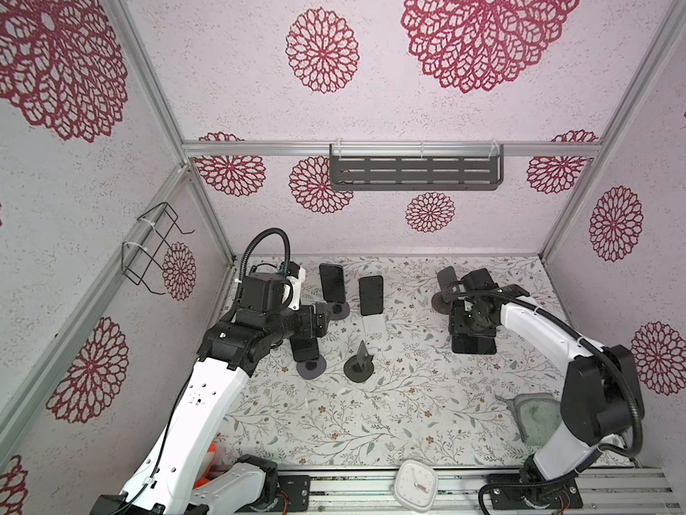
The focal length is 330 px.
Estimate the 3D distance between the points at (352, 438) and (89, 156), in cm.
83.0
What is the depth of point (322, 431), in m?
0.847
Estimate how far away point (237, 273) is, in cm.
120.7
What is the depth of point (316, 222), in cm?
117.1
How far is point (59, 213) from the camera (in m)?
0.593
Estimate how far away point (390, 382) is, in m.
0.928
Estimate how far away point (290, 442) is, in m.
0.831
